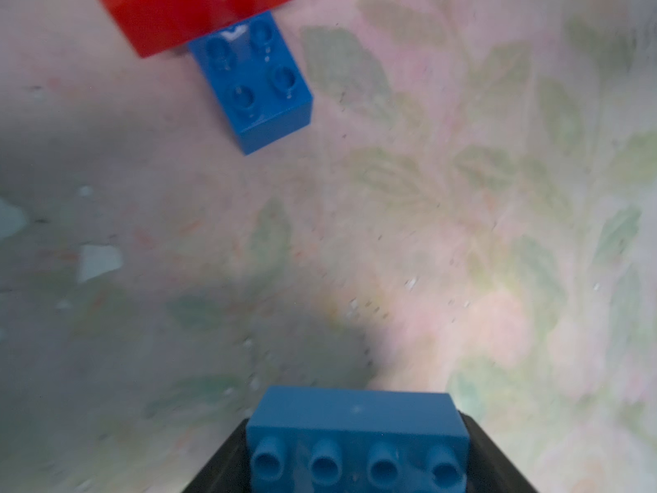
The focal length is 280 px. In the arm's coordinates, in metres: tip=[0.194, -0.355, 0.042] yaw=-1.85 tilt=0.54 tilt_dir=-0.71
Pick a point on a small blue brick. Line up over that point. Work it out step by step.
Small blue brick: at (244, 57)
Going straight down, the gripper lands at: (354, 420)
Offset right in the picture ≈ -0.037 m
Offset up in the picture ≈ 0.116 m
Picture right, in the arm's axes = (cos(yaw), sin(yaw)) = (cos(-1.85), sin(-1.85)) = (-0.276, -0.961)
Picture up, in the arm's axes = (-sin(yaw), cos(yaw)) = (0.961, -0.276)
Move = offset right × picture right + offset up × picture up = -0.037 × (-0.276, -0.961) + 0.116 × (0.961, -0.276) = (0.122, 0.004) m
Target = tip + move = (0.194, -0.355) + (0.122, 0.004) = (0.316, -0.351) m
Distance to move = √(0.122² + 0.004²) = 0.122 m
Lined up before moving (within 0.02 m)? 0.122 ≥ 0.02, so no
